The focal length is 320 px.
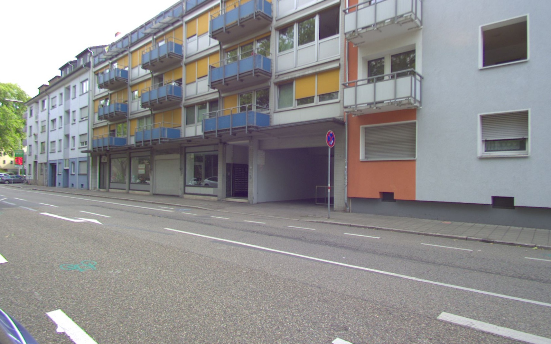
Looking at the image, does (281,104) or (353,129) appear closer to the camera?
(353,129)

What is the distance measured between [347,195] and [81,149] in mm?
31282

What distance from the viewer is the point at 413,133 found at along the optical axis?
11769 mm

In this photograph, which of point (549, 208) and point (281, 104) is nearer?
point (549, 208)

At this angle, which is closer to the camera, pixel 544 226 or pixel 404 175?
pixel 544 226

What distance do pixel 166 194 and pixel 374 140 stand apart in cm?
1549

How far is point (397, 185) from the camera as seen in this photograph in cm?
1179

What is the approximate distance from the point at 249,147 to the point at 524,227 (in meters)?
11.8

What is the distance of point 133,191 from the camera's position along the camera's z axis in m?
25.9

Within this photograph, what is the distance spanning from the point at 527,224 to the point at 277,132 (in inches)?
398

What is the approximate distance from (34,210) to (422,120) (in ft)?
53.1

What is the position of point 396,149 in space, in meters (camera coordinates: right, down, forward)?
(4.55, -0.84, 12.17)

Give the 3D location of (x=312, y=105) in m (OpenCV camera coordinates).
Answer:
(1.69, -2.92, 14.48)

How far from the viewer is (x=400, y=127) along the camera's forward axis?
1208 cm

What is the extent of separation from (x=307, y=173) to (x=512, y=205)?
12143mm

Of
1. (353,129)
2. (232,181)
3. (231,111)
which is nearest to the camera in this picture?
(353,129)

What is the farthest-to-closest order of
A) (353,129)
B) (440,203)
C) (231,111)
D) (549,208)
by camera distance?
(231,111) → (353,129) → (440,203) → (549,208)

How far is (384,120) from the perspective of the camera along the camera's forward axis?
12161 mm

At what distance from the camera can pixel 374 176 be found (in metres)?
12.4

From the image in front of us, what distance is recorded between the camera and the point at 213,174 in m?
28.1

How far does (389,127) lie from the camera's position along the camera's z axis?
1236 cm

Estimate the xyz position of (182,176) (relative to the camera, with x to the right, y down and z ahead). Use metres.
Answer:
(-6.16, 0.33, 21.20)

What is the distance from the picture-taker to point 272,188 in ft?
59.7
